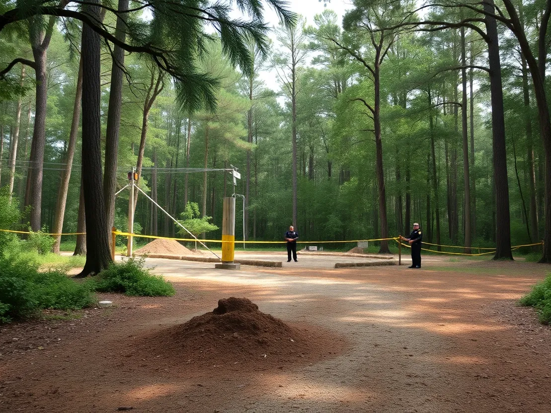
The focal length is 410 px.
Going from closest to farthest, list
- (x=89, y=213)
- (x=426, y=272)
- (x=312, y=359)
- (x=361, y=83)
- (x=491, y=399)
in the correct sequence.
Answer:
(x=491, y=399) → (x=312, y=359) → (x=89, y=213) → (x=426, y=272) → (x=361, y=83)

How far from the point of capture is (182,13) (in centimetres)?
561

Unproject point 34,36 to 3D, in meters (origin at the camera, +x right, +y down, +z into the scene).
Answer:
(-3.75, -2.65, 6.30)

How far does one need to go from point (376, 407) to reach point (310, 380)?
668 mm

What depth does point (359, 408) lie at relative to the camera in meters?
2.86

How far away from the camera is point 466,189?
25.4m

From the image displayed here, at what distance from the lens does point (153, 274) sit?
9296 mm

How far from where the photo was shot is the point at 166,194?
1946 inches

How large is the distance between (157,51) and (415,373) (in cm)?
557

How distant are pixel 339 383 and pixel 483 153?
2120 inches

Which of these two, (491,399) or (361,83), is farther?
(361,83)

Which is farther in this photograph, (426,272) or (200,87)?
(426,272)

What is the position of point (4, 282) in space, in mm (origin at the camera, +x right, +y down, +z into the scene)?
(-3638, 1018, 5430)

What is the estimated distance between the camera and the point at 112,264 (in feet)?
30.3

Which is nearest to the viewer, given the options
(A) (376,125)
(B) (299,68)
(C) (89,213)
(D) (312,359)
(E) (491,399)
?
(E) (491,399)

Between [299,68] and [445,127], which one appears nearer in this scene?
[445,127]

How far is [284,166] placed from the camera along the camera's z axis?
57.5m

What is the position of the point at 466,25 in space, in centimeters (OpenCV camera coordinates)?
(832, -787, 1764)

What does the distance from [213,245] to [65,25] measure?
32.1 metres

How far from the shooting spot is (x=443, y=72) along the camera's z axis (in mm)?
22091

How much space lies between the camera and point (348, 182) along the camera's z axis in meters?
37.7

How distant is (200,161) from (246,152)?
5.27m

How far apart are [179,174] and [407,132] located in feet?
104
